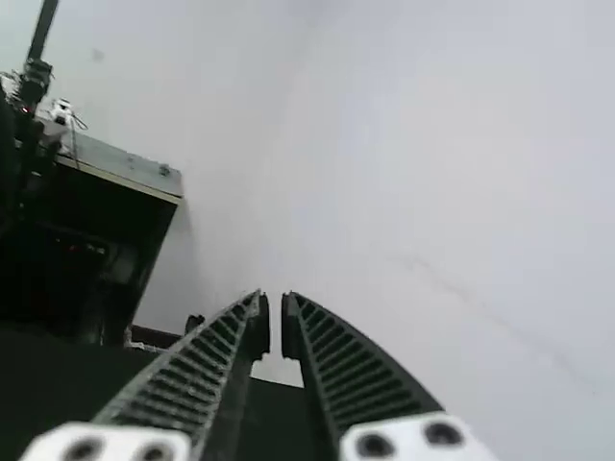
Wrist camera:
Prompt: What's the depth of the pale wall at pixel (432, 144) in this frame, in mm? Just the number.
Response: 771

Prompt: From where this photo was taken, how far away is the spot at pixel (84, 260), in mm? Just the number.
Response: 1469

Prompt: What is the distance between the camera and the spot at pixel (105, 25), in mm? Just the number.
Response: 1423

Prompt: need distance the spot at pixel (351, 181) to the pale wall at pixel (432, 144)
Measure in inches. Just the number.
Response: 9.0

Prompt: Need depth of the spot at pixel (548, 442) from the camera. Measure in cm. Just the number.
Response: 48.6

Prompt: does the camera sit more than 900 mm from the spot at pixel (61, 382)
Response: no

